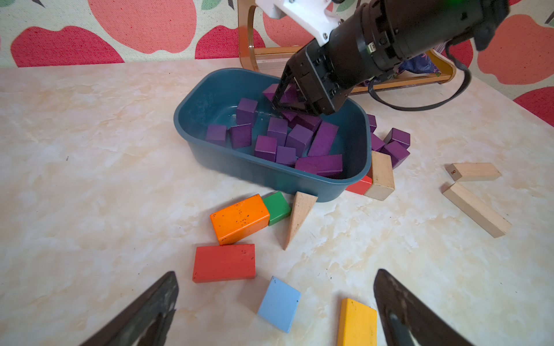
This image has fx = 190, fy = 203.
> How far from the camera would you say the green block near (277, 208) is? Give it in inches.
Approx. 9.1 in
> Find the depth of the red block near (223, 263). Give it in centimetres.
Approx. 19.2 cm
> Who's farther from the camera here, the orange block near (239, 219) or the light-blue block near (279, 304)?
The orange block
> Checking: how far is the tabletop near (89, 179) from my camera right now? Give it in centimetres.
Approx. 24.5 cm
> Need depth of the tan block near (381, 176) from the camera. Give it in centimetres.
Approx. 26.1 cm
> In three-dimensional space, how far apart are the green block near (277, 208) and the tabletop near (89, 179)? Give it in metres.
Approx. 0.239 m
